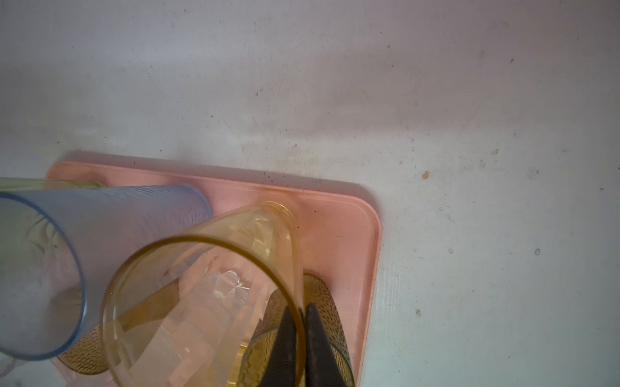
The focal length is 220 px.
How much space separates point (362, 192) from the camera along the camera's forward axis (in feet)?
0.72

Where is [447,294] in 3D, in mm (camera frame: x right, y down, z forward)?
(155, 99, 224)

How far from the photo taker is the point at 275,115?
22.2 cm

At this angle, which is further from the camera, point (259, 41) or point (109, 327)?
point (259, 41)

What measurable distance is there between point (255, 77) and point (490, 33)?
217 millimetres

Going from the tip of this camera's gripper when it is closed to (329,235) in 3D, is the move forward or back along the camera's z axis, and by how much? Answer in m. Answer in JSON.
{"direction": "forward", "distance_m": 0.133}

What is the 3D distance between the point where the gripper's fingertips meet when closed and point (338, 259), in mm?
143

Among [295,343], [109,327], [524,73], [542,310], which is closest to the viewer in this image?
[295,343]

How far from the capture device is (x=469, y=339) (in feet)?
0.74

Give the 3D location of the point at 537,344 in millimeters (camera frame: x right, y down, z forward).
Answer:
(243, 144, 219)

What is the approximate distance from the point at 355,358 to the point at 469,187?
0.679 ft

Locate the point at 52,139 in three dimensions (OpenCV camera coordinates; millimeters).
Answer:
(-290, -59, 256)

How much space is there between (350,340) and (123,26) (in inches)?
15.80

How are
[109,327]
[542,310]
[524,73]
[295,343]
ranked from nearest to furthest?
[295,343] → [109,327] → [524,73] → [542,310]

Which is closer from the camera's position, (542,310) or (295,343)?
(295,343)

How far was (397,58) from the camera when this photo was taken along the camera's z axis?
203 millimetres

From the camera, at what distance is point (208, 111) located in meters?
0.23

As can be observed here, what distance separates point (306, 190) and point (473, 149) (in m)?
0.16

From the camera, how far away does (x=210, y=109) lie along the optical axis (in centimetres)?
22.9

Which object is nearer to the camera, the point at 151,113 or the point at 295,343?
the point at 295,343

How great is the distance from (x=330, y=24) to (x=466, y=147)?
16.9 centimetres

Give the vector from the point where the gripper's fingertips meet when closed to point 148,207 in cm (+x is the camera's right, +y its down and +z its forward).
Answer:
(-10.7, -4.1, 6.3)

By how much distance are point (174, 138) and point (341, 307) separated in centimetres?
25.1

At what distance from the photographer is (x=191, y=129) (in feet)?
0.77

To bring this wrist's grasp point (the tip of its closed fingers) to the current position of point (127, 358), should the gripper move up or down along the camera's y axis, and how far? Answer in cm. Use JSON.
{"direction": "down", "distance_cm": 1.9}

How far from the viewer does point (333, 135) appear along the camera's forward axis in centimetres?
21.8

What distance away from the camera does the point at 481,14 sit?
19.1 cm
